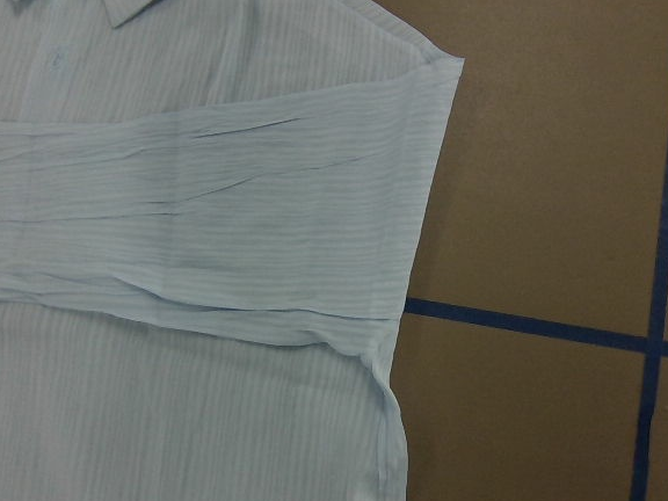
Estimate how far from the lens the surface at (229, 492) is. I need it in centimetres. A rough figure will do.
32 centimetres

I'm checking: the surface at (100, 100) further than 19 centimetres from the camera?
yes

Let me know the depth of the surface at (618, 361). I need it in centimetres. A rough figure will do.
33 centimetres

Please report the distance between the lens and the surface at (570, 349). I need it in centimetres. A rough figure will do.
33 centimetres

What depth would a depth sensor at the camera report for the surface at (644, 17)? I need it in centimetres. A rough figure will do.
36 centimetres

